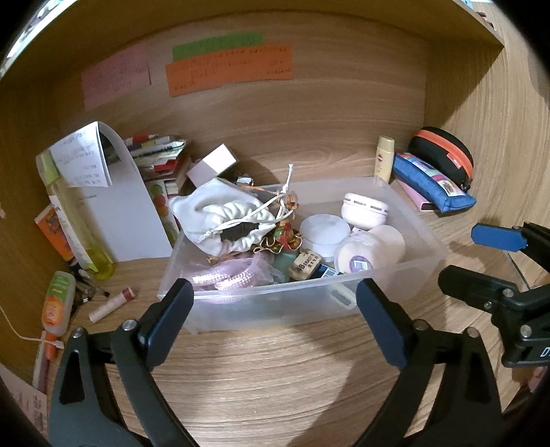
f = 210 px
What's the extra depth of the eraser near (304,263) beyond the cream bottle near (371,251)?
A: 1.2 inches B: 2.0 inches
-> B: 2.0 inches
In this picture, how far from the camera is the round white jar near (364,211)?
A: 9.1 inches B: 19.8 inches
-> A: 9.1 inches
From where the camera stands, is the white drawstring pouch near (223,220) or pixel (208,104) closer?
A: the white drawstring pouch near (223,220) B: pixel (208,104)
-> A: the white drawstring pouch near (223,220)
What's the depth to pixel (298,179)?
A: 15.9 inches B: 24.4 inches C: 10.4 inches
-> A: 15.9 inches
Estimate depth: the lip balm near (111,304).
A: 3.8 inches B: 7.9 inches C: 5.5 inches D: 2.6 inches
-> B: 7.9 inches
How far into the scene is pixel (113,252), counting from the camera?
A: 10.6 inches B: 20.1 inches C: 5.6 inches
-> A: 10.6 inches
